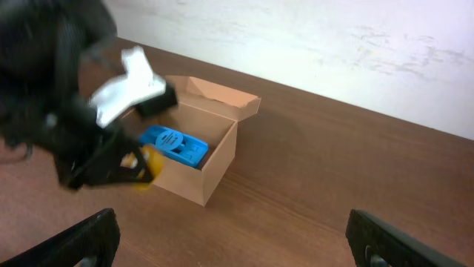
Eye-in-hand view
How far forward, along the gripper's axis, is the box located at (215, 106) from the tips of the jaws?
roughly 42 centimeters
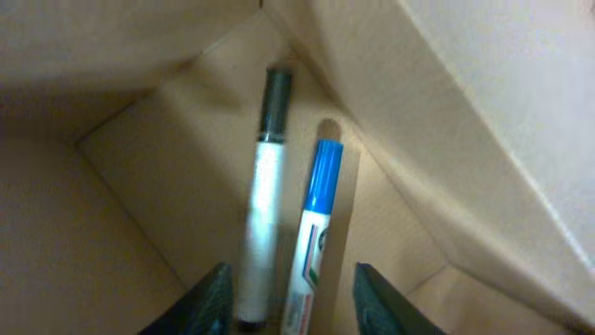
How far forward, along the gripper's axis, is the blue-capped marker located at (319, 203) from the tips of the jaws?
roughly 6 centimeters
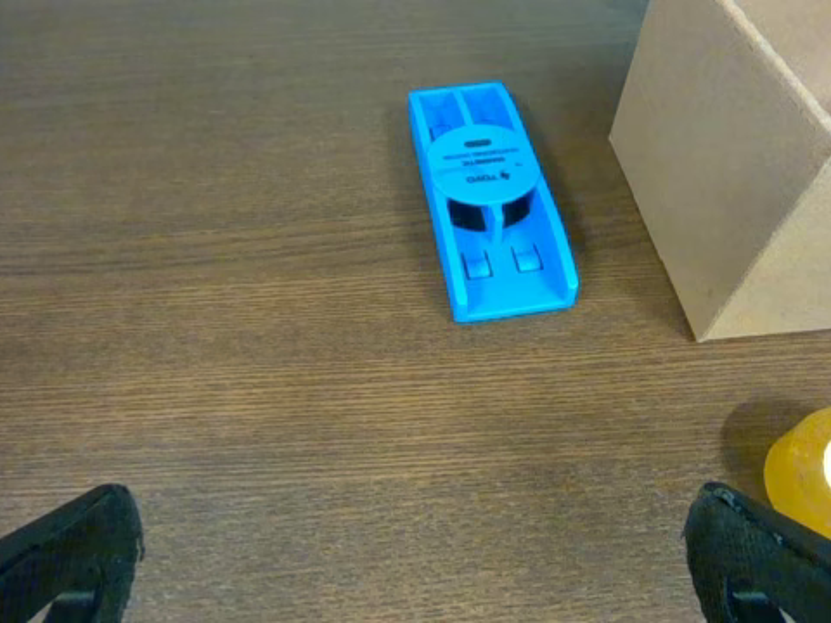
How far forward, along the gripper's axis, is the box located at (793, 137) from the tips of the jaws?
roughly 10 centimeters
